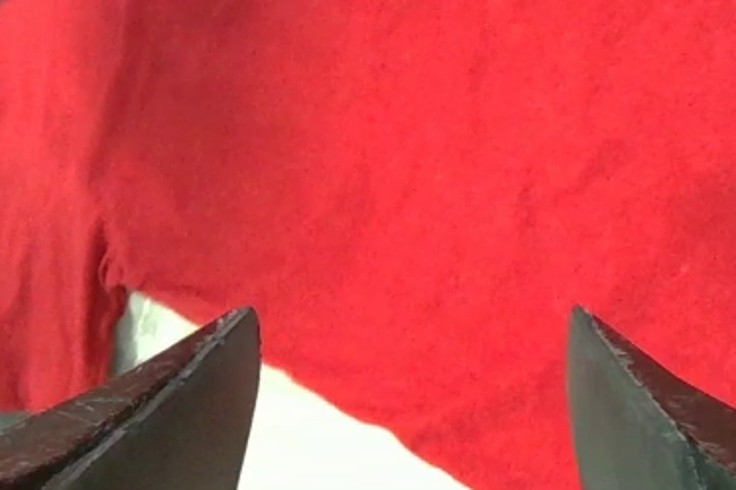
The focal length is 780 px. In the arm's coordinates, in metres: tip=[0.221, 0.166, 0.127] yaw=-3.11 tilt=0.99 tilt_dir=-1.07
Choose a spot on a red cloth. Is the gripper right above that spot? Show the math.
Red cloth: pixel (672, 48)
Where the gripper would land: (628, 281)
Offset right in the image: about 0.012 m
Offset up in the image: about 0.071 m
Image right, in the arm's axes = (cos(yaw), sin(yaw)) = (cos(-3.11), sin(-3.11)) = (-1.000, -0.032)
Image up, in the arm's axes = (-sin(yaw), cos(yaw)) = (0.032, -1.000)
Move = offset right * image right + offset up * image up = 0.012 * (-1.000, -0.032) + 0.071 * (0.032, -1.000) = (-0.010, -0.071) m
Target = tip + move = (0.221, 0.166) + (-0.010, -0.071) = (0.211, 0.095) m
Distance to move = sqrt((-0.010)^2 + (-0.071)^2) = 0.072 m
Lined up (within 0.02 m)? 0.072 >= 0.02, so no
